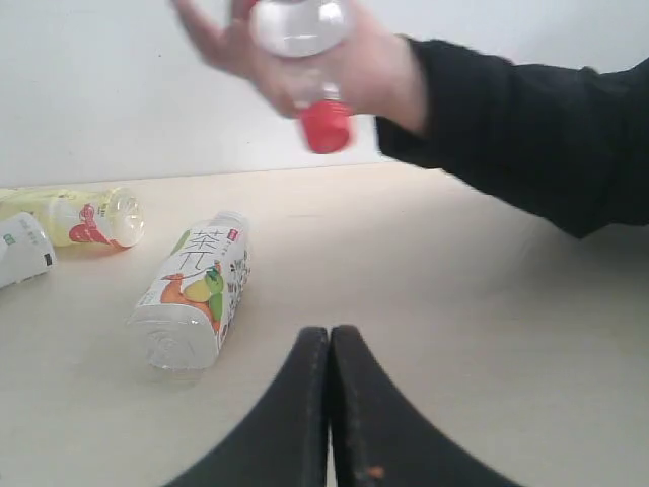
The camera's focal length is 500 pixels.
For a straight-on approach to the black sleeve located at x=527, y=122, shift the end effector 13.9 cm right and 1.9 cm up.
